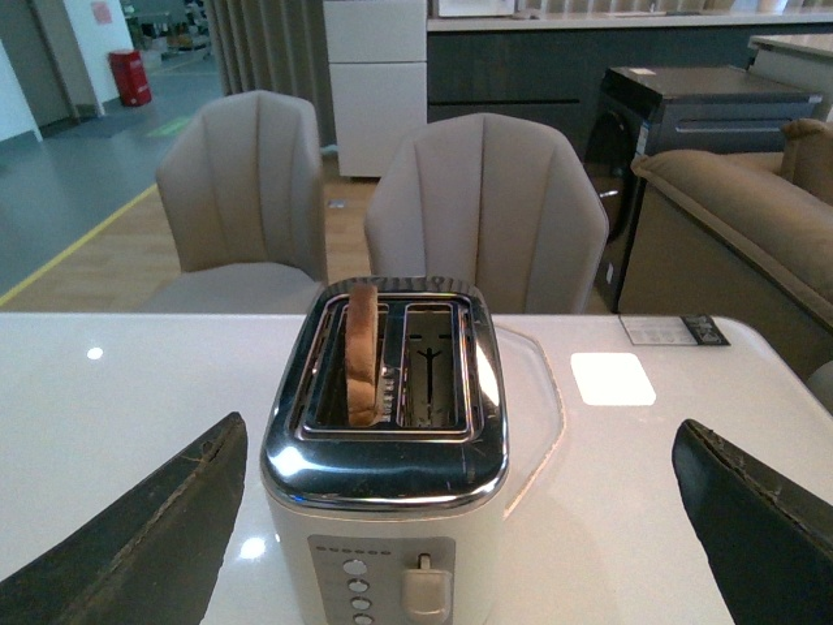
> Moving forward 20 cm along where it's aimed, does the hand stay short of the toaster @ <383, 508>? Return a boolean.
false
> Which way to the toaster @ <383, 508> from the tool tip, left or right? Tell me briefly.
The toaster @ <383, 508>? left.
> right shift needed to reach the bread @ <362, 353>? Return a boolean.
false
